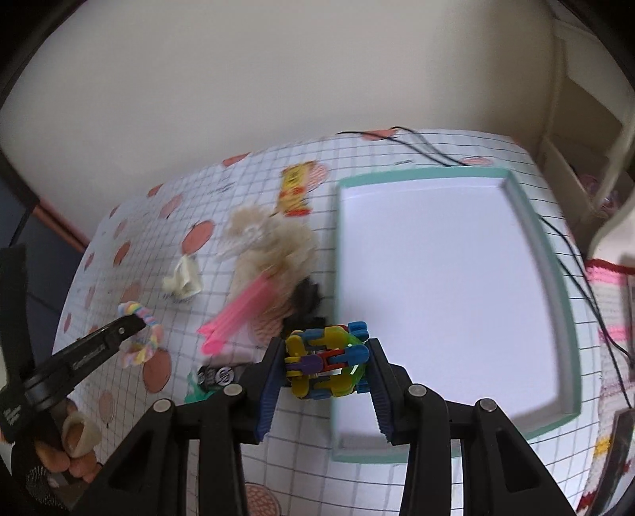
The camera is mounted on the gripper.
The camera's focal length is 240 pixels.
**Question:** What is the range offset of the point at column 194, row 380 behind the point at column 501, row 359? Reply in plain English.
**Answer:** Roughly 7.5cm farther from the camera.

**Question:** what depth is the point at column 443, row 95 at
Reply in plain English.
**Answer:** About 30.4cm.

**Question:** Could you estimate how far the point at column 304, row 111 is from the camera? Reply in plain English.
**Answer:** Around 39.3cm.

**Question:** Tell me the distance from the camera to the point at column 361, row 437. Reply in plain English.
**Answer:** 17.4cm or so.

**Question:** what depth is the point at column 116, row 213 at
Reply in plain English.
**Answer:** The camera is 59.7cm from the point at column 116, row 213.

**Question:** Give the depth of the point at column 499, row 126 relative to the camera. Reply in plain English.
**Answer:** 30.9cm, roughly.

